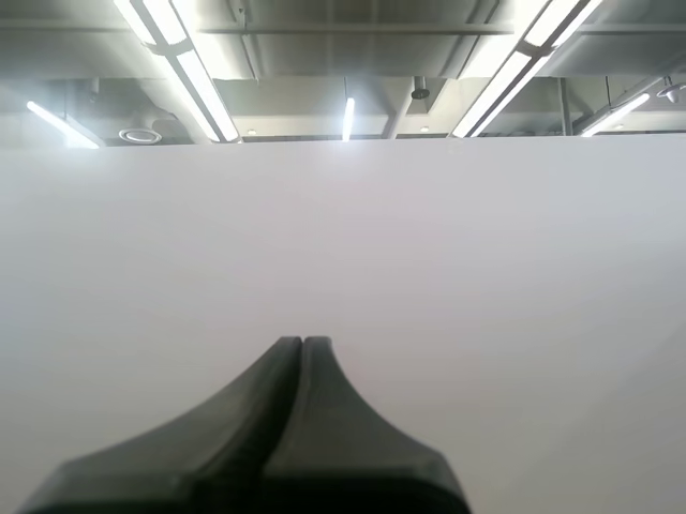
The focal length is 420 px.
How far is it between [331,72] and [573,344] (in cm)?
245.4

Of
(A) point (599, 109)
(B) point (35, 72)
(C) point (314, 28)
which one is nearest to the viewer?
(C) point (314, 28)

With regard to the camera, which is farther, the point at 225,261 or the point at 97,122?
the point at 97,122

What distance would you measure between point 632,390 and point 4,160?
3.166ft

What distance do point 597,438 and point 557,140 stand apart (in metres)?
0.444

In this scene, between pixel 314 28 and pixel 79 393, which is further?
pixel 314 28

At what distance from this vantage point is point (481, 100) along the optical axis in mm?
2803

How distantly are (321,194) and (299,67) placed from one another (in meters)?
2.263

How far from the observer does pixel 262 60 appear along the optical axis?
2.481m

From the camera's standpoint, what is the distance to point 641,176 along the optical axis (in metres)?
0.641

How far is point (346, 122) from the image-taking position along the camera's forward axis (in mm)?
3239

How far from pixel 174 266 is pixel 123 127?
3.387 metres

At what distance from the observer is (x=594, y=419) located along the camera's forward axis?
593 mm

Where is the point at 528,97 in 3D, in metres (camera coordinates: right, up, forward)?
(1.741, 1.547, 4.044)

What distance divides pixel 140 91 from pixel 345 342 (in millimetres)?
3339

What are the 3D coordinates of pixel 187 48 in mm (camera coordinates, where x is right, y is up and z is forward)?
(-816, 1036, 2061)

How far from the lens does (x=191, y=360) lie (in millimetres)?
574

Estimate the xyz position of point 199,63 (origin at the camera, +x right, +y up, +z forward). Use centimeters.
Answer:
(-79.9, 102.2, 219.4)

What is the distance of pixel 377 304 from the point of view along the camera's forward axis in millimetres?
595

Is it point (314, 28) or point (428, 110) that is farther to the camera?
point (428, 110)

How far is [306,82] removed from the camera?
340.6 centimetres

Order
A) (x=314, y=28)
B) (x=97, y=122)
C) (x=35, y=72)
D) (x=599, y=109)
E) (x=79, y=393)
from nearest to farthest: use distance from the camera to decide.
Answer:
(x=79, y=393)
(x=314, y=28)
(x=35, y=72)
(x=97, y=122)
(x=599, y=109)

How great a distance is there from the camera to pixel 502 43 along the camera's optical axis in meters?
2.391
